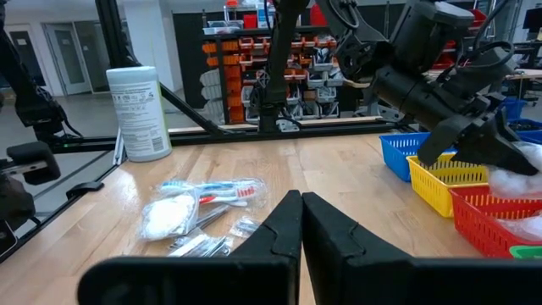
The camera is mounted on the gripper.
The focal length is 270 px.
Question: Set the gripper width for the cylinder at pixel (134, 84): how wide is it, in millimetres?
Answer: 97 mm

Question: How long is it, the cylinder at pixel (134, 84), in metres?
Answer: 0.209 m

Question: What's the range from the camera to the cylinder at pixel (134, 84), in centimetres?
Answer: 58.2 cm

